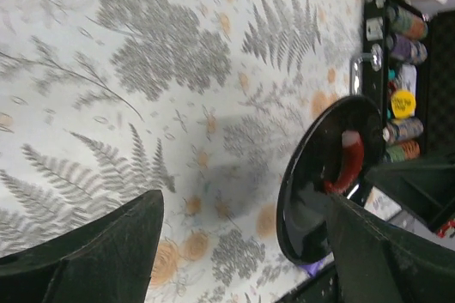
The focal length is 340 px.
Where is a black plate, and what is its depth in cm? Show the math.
Position in the image: (316, 160)
Edges: (283, 252), (369, 99)
Apparent size = √((369 − 283)² + (252 − 99)²) = 176 px
Actual size ≈ 14.5 cm
Depth = focal length × actual size / apparent size = 340 × 14.5 / 176 = 28.0 cm
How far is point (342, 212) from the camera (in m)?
0.12
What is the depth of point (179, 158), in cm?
29.3
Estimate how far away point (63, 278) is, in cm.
6.9
